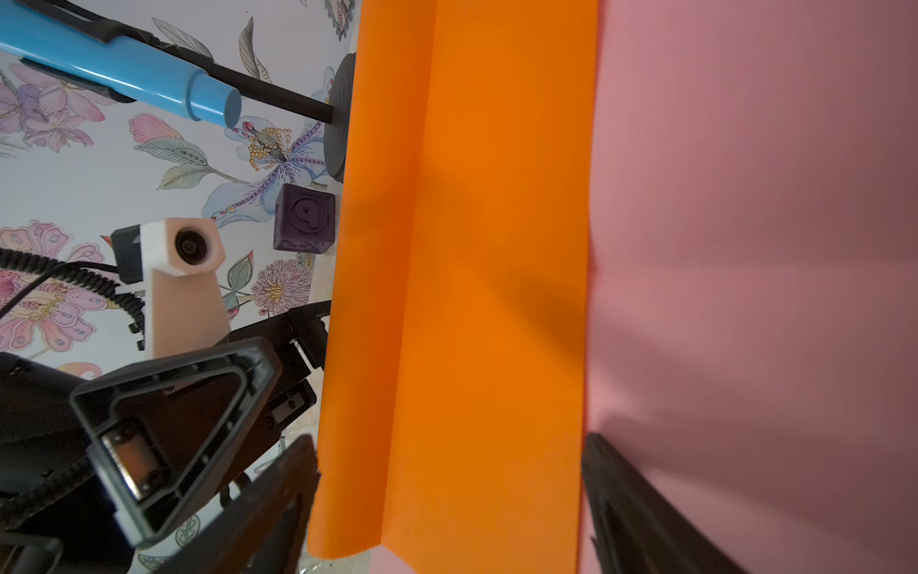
The block located at (x=304, y=219): nearer than 71 centimetres to the end effector's fingertips? Answer: Yes
